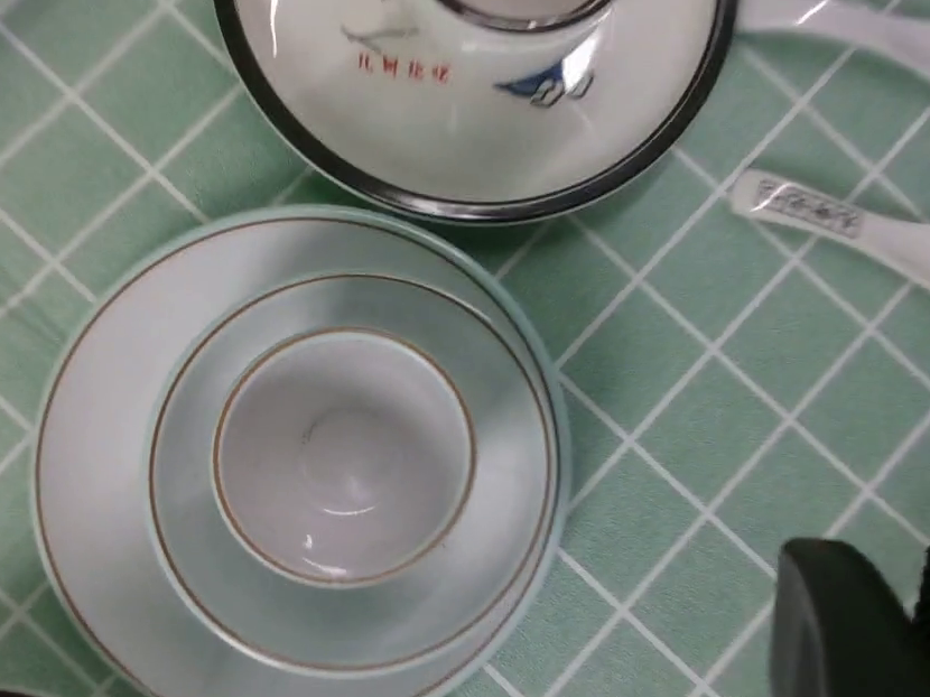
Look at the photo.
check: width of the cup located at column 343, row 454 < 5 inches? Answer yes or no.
yes
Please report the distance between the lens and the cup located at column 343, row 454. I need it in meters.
0.307 meters
